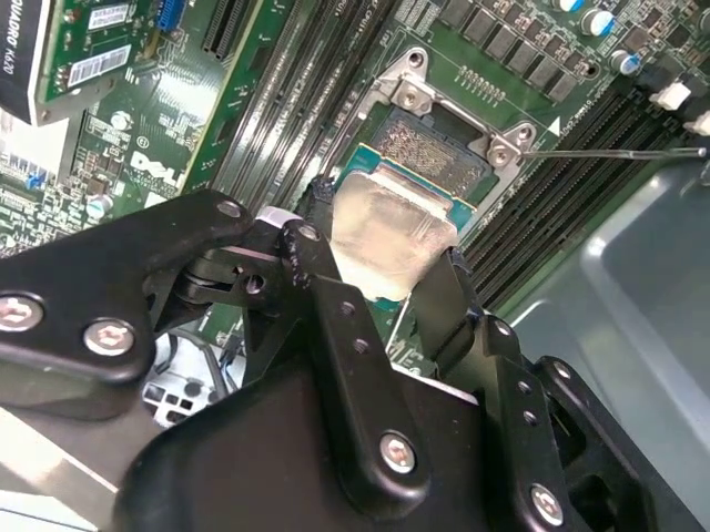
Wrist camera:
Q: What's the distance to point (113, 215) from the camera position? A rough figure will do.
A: It's 21 centimetres away.
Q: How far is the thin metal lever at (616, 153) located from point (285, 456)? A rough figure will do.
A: I get 14 centimetres.
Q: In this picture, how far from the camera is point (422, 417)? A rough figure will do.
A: Around 8 centimetres.
